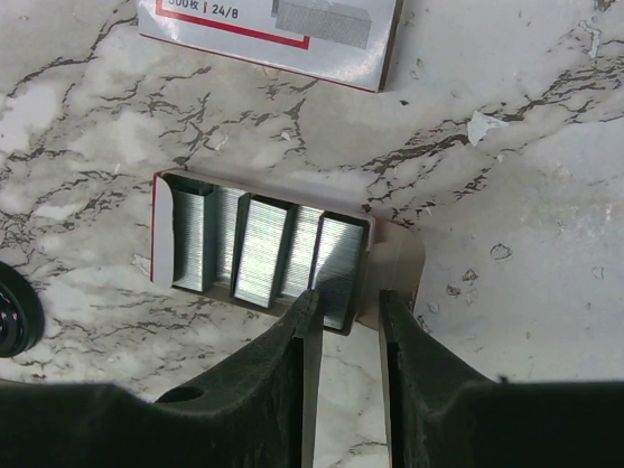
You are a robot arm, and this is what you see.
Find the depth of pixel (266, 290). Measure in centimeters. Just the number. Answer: 15.8
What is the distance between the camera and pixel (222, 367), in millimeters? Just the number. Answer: 90
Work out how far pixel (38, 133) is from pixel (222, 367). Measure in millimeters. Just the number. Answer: 126
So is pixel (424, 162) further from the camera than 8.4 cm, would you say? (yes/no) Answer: yes
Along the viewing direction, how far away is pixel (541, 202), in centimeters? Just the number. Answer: 13.1
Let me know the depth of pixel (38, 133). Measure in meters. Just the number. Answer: 0.174
